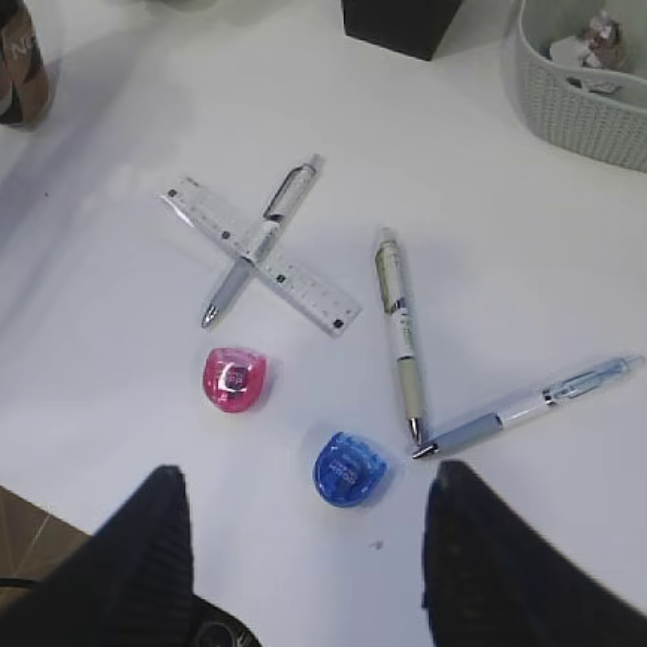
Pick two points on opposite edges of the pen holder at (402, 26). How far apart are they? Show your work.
Physical size ≈ 7.6 cm
Edges: (345, 30), (446, 30)
Apparent size = 446 − 345 = 101 px
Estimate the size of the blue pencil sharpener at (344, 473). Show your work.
Physical size ≈ 4.1 cm
Edges: (325, 500), (367, 445)
Apparent size = √((367 − 325)² + (500 − 445)²) = 69 px
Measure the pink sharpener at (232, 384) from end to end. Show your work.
Physical size ≈ 4.2 cm
Edges: (226, 412), (240, 349)
Apparent size = √((240 − 226)² + (412 − 349)²) = 65 px
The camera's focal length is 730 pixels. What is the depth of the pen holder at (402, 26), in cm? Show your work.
Distance from the camera = focal length × physical size ÷ apparent size = 730 × 7.6 ÷ 101 = 54.9 cm
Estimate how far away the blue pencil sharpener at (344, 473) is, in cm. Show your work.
Distance from the camera = focal length × physical size ÷ apparent size = 730 × 4.1 ÷ 69 = 43.4 cm
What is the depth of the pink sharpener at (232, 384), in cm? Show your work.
Distance from the camera = focal length × physical size ÷ apparent size = 730 × 4.2 ÷ 65 = 47.2 cm
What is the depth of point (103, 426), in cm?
48.2
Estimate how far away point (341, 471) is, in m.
0.429
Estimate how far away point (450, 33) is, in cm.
55.3
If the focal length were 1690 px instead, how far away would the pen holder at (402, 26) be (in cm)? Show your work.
Distance from the camera = focal length × physical size ÷ apparent size = 1690 × 7.6 ÷ 101 = 127.2 cm
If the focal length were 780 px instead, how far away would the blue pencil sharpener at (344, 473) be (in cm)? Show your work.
Distance from the camera = focal length × physical size ÷ apparent size = 780 × 4.1 ÷ 69 = 46.3 cm
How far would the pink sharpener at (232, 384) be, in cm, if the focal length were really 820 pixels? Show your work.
Distance from the camera = focal length × physical size ÷ apparent size = 820 × 4.2 ÷ 65 = 53.0 cm
